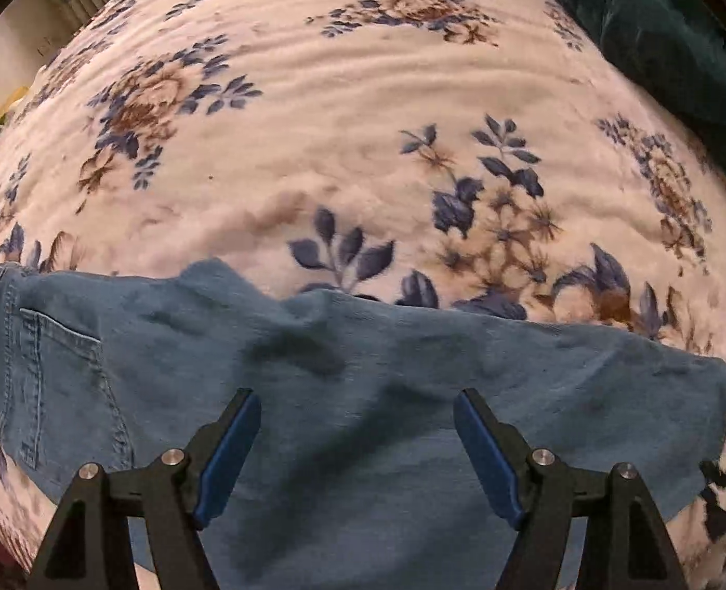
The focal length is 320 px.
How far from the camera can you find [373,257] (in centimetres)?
20.8

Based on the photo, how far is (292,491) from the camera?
0.159 metres

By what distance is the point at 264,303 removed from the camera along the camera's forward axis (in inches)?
6.95

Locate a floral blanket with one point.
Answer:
(333, 126)

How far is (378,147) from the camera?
0.226 metres

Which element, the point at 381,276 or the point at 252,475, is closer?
the point at 252,475

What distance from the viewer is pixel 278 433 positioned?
0.539 ft

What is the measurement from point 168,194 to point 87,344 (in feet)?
0.429

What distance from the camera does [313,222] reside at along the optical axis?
0.211 meters

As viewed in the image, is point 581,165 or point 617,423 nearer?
point 617,423

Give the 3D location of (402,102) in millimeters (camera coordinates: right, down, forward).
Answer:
(35, -166, 238)

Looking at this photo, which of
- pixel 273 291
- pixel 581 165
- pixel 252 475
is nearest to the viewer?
pixel 252 475

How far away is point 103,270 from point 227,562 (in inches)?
9.33

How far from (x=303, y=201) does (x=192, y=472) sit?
0.186 meters

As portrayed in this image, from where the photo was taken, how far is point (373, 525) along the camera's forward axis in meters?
0.158

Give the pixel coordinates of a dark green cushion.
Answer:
(665,48)

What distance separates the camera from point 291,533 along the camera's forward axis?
0.504ft

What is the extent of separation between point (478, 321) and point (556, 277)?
0.081 meters

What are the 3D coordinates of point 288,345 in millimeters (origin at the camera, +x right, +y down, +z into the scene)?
(-41, 28, 174)
